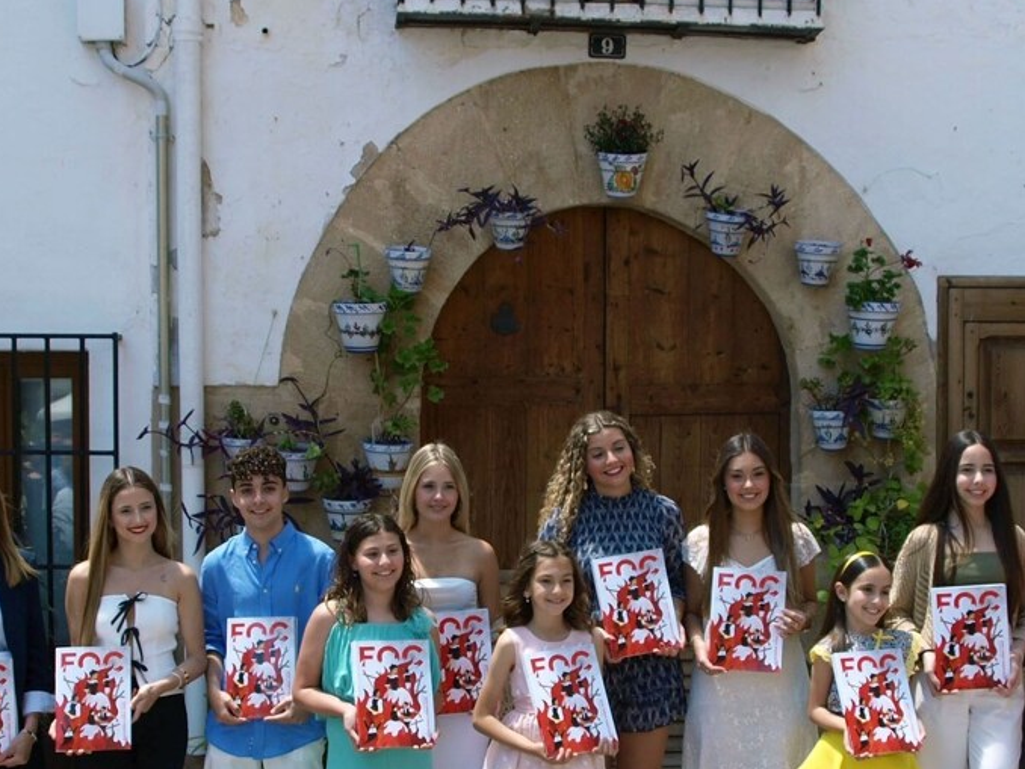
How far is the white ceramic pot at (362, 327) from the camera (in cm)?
712.5
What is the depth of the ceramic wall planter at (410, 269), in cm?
714.5
